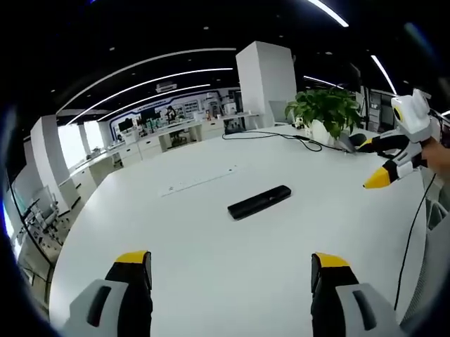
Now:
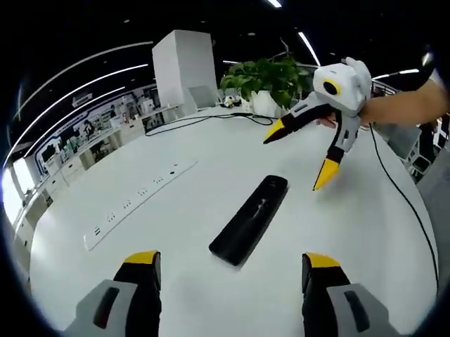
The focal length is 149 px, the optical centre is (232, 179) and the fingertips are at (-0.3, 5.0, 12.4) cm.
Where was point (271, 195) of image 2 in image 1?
[277, 197]
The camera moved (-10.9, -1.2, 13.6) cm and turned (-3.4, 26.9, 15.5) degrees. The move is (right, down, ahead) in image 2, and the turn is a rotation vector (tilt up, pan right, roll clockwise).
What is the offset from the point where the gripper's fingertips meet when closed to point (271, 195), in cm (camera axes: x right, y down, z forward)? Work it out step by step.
Match in image 1: (277, 197)
Lens distortion: small
Corrected for the turn = (277, 197) rotated by (3.4, -26.9, -15.5) degrees = (208, 185)
Shift in x = 208 - 271 = -63 px
Pixels from centre = 208 - 232 = -24 px
Depth = (focal length * move right - pixels from centre * move ahead) / shift = (149 * (-10.9) - (-24) * 13.6) / (-63) = (-1624.1 - (-326.4)) / (-63) = -1297.7 / (-63) = 20.6 cm
Right of the camera = (x - centre x) * depth / focal length = (271 - 232) * 20.6 / 149 = 5.4 cm
Down from the camera = (y - centre y) * depth / focal length = (195 - 179) * 20.6 / 149 = 2.2 cm
Offset = (right, down, depth) - fingertips = (5.4, 2.2, 20.6) - (-0.3, 5.0, 12.4) = (5.7, -2.8, 8.2) cm
Is that point where the fingertips would close? no
